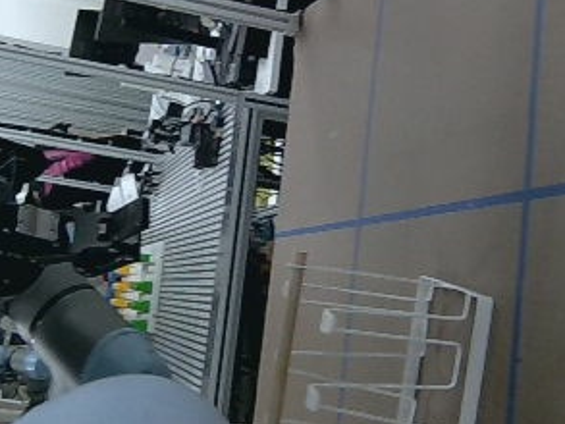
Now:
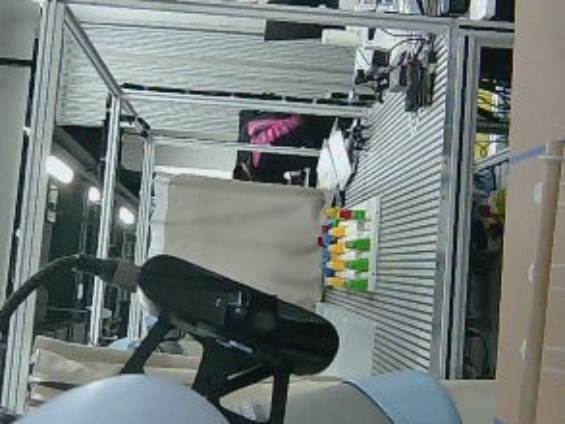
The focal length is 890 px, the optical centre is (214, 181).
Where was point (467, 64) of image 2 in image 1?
[250, 133]
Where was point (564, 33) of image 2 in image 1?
[327, 133]
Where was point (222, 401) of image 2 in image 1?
out of view
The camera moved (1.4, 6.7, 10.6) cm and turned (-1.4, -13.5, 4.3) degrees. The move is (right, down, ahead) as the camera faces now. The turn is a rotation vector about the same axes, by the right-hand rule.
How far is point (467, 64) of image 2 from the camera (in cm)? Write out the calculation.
In image 1: (250, 133)
Lens distortion: small
With the camera's turn undone = (250, 133) rotated by (1.4, 13.5, -4.3) degrees = (461, 98)
Shift in y = 98 − 64 = 34 px
Pixels from centre = 98 − 181 = -83 px
Depth = (focal length × move down − pixels from centre × move ahead) ÷ shift = (890 × 6.7 − (-83) × 10.6) ÷ 34 = (5963 − (-879.8)) ÷ 34 = 6842.8 ÷ 34 = 201.3 cm
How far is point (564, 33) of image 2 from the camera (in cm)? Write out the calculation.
In image 1: (327, 133)
Lens distortion: small
With the camera's turn undone = (327, 133) rotated by (1.4, 13.5, -4.3) degrees = (546, 90)
Shift in y = 90 − 33 = 57 px
Pixels from centre = 90 − 181 = -91 px
Depth = (focal length × move down − pixels from centre × move ahead) ÷ shift = (890 × 6.7 − (-91) × 10.6) ÷ 57 = (5963 − (-964.6)) ÷ 57 = 6927.6 ÷ 57 = 121.5 cm
